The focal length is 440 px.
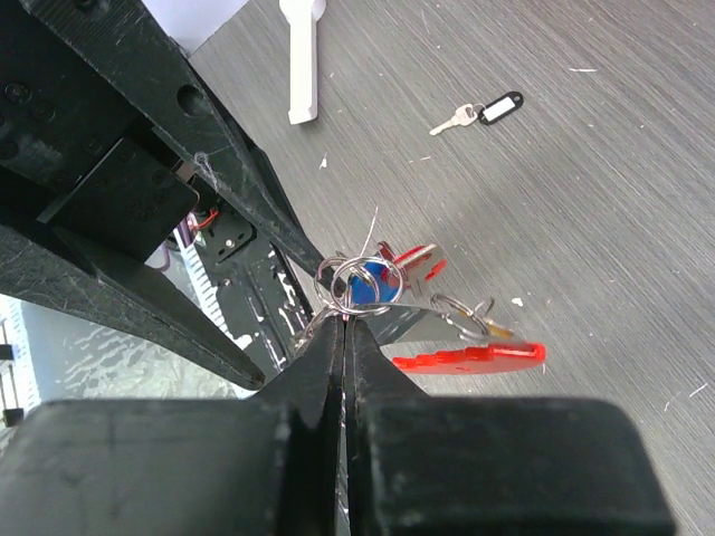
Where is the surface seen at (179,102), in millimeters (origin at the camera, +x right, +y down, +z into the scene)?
(-50, -50, 126)

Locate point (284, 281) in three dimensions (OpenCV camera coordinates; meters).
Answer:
(-0.081, 0.011, 0.528)

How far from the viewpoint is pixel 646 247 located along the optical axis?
38.0cm

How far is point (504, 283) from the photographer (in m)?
0.424

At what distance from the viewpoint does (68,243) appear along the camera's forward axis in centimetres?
13.5

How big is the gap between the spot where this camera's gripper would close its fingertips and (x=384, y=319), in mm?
14

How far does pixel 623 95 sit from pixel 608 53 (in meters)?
0.049

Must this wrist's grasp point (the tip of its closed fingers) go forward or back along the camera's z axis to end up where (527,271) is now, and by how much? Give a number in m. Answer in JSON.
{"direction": "forward", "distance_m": 0.268}

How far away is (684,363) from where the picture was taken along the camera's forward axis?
354 millimetres

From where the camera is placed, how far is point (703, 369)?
34.8 centimetres

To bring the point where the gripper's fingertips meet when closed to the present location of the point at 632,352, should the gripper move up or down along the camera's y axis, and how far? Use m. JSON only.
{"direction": "down", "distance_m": 0.050}

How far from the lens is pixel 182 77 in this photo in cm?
12.3

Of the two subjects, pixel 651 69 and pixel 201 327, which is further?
pixel 651 69

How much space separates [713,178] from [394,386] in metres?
0.425

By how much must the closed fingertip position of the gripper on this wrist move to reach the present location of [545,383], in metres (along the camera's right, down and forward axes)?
(0.177, 0.082, 0.243)

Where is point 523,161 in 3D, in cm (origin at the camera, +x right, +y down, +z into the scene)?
(17.3, -11.2, 43.9)

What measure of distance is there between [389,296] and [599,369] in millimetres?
311

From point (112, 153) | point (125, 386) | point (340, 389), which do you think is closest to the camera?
point (340, 389)

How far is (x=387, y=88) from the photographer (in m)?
0.521

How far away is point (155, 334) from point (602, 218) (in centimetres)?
39.7

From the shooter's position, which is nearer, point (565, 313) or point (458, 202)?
point (565, 313)

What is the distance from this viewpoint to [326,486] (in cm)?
6.1

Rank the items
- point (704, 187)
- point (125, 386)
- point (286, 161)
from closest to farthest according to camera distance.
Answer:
point (704, 187)
point (286, 161)
point (125, 386)

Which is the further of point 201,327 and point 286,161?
point 286,161

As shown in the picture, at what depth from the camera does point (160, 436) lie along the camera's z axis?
1.28 inches

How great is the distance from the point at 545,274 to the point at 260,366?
0.326 metres

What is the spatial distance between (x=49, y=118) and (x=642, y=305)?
1.395 feet
